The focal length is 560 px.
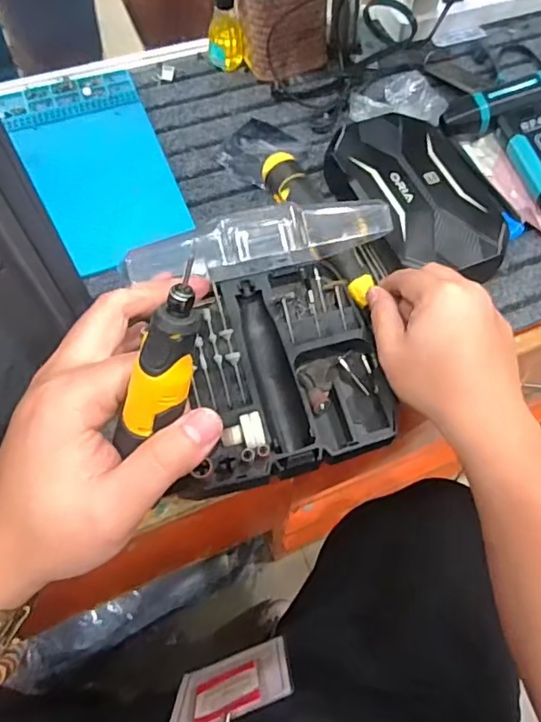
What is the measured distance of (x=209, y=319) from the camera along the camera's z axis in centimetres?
44.0

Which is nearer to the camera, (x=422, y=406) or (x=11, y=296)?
(x=11, y=296)

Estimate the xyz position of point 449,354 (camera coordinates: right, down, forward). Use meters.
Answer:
(0.120, -0.006, 0.366)

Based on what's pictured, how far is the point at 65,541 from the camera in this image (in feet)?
0.832

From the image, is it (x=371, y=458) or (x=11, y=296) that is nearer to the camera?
(x=11, y=296)

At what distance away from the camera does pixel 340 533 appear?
2.225 feet

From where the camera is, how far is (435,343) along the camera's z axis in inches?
14.53

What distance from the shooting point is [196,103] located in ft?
1.962

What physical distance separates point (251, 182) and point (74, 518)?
0.387m

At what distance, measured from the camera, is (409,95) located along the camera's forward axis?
0.595 meters

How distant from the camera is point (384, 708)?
474 mm

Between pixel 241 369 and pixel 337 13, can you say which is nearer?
pixel 241 369

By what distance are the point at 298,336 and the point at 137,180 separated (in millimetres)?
233

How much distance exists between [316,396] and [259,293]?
10.0 centimetres

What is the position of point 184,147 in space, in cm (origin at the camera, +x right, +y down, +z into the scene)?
(-8.5, -21.9, 56.8)

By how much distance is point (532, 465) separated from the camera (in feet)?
1.135

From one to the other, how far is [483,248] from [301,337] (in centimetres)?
17.0

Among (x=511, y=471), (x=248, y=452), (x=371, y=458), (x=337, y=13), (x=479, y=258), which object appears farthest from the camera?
(x=371, y=458)

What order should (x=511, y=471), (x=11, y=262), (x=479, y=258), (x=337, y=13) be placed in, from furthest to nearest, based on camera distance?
(x=337, y=13) → (x=479, y=258) → (x=511, y=471) → (x=11, y=262)

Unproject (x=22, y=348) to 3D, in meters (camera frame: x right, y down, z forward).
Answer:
(-0.147, -0.009, 0.347)

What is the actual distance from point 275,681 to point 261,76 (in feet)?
1.908

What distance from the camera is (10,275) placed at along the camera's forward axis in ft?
0.968

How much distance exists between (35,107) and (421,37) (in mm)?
433
